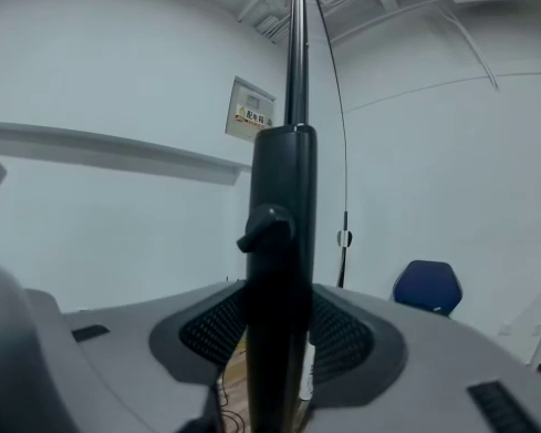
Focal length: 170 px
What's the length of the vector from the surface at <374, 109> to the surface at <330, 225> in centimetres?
114.3
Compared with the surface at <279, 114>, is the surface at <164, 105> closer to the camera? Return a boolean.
true
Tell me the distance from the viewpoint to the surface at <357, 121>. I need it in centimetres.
126.4
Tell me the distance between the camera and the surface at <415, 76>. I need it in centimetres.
80.5
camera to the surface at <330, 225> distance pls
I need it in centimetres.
152.2
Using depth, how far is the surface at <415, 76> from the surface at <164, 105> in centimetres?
191.0
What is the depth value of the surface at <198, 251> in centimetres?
119.3
